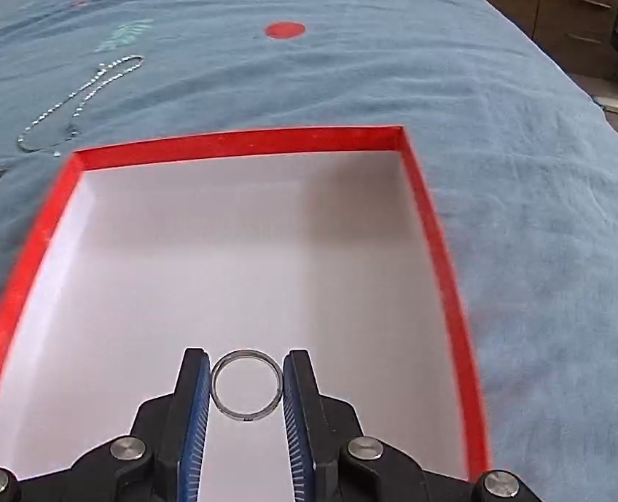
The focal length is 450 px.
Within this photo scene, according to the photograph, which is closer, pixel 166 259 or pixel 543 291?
pixel 543 291

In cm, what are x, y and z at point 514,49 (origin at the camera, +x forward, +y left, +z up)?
(44.2, -24.4, 22.7)

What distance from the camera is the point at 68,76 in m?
0.40

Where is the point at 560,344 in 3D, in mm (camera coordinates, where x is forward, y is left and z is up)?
(195, -127, -45)

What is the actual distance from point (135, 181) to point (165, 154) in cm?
2.9

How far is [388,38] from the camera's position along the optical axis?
0.43 meters

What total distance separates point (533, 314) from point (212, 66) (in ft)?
1.13

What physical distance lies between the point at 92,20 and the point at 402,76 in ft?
1.48

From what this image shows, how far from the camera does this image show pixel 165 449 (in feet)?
0.25

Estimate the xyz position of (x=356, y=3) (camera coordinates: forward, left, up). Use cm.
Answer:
(52.1, -7.1, 32.0)

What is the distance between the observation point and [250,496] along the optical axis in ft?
0.53

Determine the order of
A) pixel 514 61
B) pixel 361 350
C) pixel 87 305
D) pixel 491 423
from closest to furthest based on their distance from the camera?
pixel 491 423 < pixel 361 350 < pixel 87 305 < pixel 514 61

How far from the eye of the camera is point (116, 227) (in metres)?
0.26

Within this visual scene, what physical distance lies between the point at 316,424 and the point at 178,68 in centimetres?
39.5

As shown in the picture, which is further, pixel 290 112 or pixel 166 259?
pixel 290 112

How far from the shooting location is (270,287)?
23.0 centimetres

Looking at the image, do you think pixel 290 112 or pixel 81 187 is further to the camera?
pixel 290 112

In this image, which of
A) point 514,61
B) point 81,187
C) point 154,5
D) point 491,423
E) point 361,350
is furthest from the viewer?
point 154,5

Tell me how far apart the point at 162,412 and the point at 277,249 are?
16.2 centimetres

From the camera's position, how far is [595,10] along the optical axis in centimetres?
125.5

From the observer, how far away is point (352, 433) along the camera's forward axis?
0.09m

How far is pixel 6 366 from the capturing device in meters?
0.17

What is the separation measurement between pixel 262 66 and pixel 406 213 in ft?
0.74
